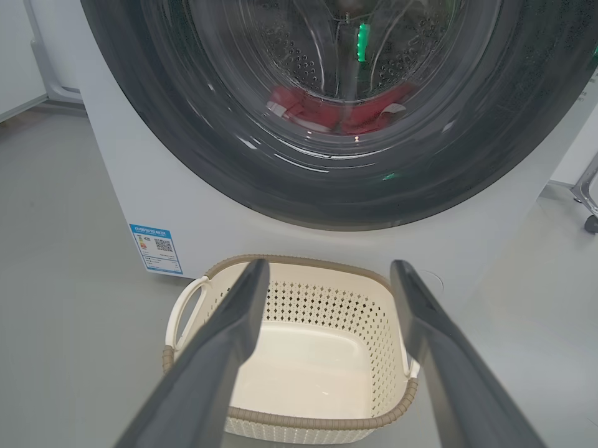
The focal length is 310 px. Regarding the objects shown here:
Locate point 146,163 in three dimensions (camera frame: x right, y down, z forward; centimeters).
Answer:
(-19.1, -7.5, 41.0)

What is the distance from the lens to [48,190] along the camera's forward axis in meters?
0.740

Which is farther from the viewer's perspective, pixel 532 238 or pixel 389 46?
pixel 532 238

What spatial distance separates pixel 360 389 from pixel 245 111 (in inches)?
15.89

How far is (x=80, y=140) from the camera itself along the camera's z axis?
3.004 feet

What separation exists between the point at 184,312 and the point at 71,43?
0.396 metres

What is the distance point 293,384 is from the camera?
427mm

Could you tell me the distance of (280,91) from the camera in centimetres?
37.7

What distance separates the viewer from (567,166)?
82.9 centimetres

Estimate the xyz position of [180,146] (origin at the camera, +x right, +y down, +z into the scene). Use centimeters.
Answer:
(-12.7, -8.3, 34.8)

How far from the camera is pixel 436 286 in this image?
18.01 inches

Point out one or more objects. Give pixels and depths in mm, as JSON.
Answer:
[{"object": "clothes", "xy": [303, 112], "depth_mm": 380}, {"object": "washing machine door", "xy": [186, 155], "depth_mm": 353}, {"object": "small blue label", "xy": [154, 247], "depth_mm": 507}]

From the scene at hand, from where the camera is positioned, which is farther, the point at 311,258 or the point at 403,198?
the point at 311,258

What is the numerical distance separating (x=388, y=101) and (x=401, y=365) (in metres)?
0.318

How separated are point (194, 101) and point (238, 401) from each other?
372 mm

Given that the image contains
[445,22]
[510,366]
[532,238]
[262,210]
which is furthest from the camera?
[532,238]

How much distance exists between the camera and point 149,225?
1.567 feet

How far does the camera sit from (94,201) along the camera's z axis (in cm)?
72.2
